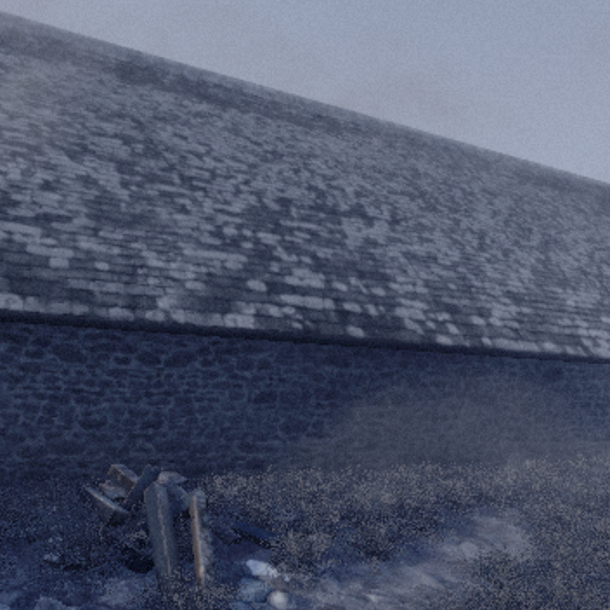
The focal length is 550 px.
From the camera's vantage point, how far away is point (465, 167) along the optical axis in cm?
1809

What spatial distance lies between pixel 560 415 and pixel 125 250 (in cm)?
1015

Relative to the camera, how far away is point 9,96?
447 inches

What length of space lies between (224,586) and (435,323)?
715 centimetres

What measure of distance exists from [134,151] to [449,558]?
961 cm

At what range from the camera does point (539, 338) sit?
40.8ft

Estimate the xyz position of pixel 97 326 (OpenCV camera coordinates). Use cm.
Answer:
(-302, 34, 804)

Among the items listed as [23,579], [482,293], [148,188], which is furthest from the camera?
[482,293]

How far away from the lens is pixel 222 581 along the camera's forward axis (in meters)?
6.14

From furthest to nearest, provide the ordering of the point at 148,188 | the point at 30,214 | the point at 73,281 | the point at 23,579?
the point at 148,188, the point at 30,214, the point at 73,281, the point at 23,579

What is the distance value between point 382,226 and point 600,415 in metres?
7.01

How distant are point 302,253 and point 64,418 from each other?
5410mm

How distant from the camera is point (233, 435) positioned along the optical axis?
9223mm

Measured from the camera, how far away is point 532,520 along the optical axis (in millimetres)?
9291

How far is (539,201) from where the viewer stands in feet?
60.0

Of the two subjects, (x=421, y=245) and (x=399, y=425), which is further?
(x=421, y=245)

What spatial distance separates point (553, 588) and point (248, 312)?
591 centimetres

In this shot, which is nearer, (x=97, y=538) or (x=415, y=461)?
(x=97, y=538)

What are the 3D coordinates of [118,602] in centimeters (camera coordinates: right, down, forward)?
(-195, 310, 542)

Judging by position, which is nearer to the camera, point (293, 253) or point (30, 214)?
point (30, 214)

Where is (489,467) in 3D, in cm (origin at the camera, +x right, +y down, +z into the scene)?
(404, 358, 1188)

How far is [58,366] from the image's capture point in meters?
7.97

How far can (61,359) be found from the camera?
7996mm
